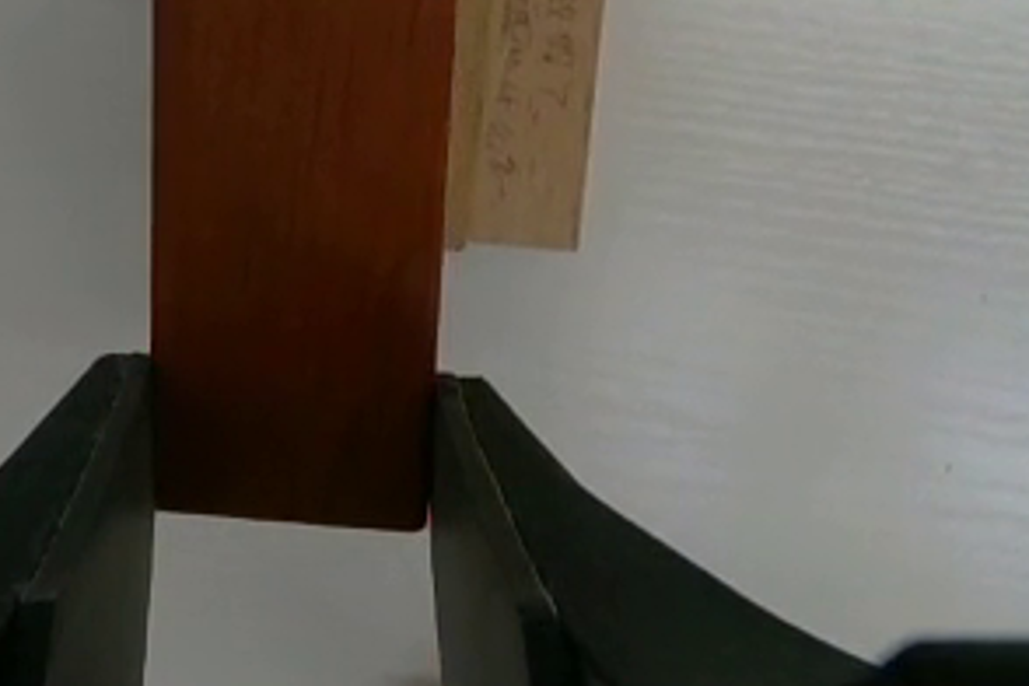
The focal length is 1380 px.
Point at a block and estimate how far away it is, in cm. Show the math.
Position in the image: (299, 47)
Edge pixels: (153, 223), (443, 237)
Span in the image = √((443 - 153)² + (237 - 223)²) = 290 px
Actual span ≈ 2.9 cm
Distance from the camera = focal length · actual span / span in the image = 1380 · 2.9 / 290 = 13.8 cm
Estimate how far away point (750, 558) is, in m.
0.278
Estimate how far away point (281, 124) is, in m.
0.135
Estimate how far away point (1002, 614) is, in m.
0.271
